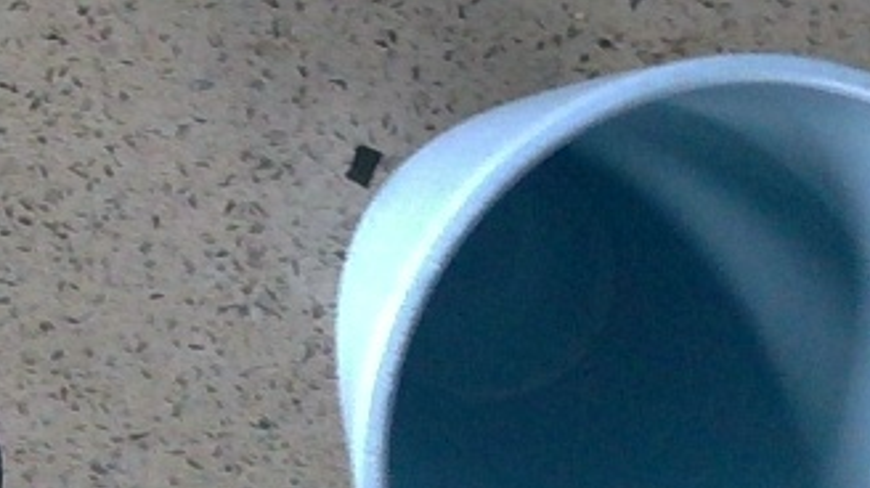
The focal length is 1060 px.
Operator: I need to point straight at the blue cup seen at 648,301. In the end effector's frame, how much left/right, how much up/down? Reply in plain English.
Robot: Go 50 mm right and 43 mm down.
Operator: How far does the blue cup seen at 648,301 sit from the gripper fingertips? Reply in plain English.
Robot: 110 mm away.
